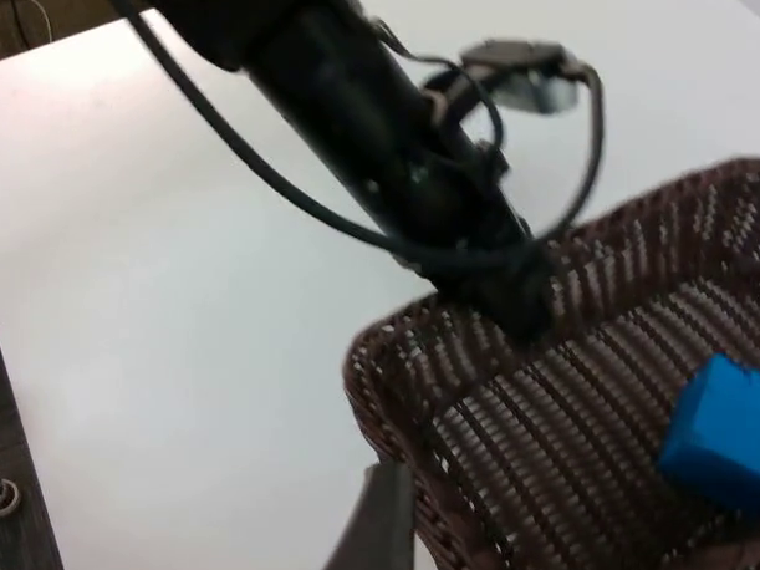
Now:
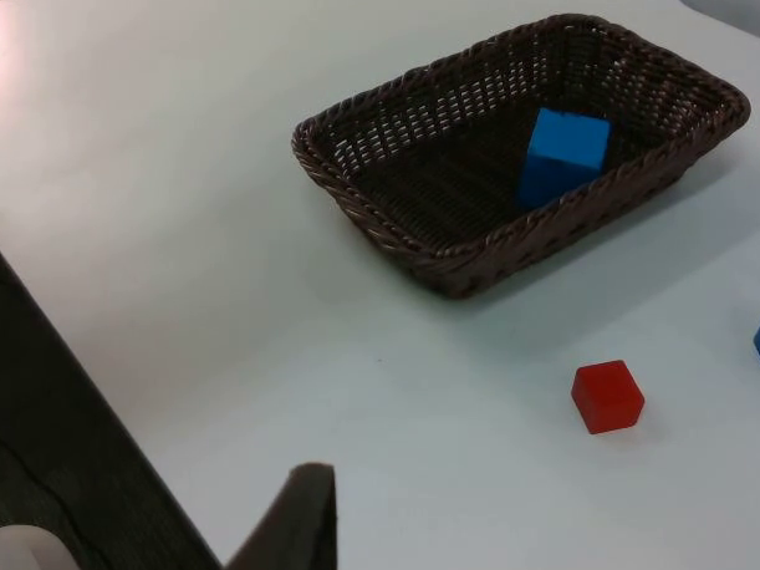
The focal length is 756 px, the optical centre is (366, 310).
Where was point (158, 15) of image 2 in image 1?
hidden
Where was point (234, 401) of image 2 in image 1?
out of view
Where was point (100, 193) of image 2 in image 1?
[161, 386]
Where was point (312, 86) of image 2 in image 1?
hidden
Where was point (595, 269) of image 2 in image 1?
out of view
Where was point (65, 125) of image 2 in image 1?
[139, 259]
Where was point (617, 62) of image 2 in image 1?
out of view
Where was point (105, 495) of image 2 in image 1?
hidden
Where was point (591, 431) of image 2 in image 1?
out of view
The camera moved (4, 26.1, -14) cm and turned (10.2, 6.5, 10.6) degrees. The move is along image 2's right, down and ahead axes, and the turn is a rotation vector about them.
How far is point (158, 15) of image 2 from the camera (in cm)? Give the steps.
Same point in image 1: hidden, so can't triangulate
Depth ≈ 79.9 cm
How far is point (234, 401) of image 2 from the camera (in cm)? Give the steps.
Same point in image 1: out of view, so can't triangulate
Depth ≈ 47.3 cm
